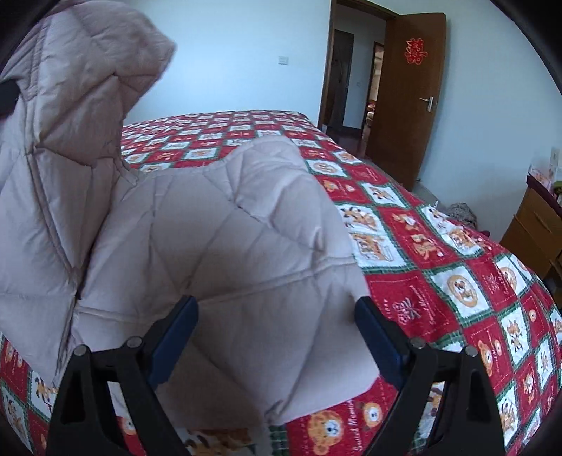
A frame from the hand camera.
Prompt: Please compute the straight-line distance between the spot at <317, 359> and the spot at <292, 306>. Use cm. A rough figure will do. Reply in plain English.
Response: Around 3 centimeters.

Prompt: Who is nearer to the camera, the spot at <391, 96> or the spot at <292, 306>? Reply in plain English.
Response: The closer one is the spot at <292, 306>.

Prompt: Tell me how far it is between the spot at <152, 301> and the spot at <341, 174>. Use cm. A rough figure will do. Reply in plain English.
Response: That's roughly 42 centimeters.

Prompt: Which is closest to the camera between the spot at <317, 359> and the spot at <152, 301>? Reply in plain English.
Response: Should be the spot at <317, 359>.

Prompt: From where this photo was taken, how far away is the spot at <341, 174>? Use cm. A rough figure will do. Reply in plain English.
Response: About 43 centimeters.

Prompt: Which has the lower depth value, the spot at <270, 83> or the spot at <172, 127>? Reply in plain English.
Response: The spot at <172, 127> is closer.

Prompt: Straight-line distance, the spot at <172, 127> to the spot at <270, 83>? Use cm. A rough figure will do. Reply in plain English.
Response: approx 148 centimeters

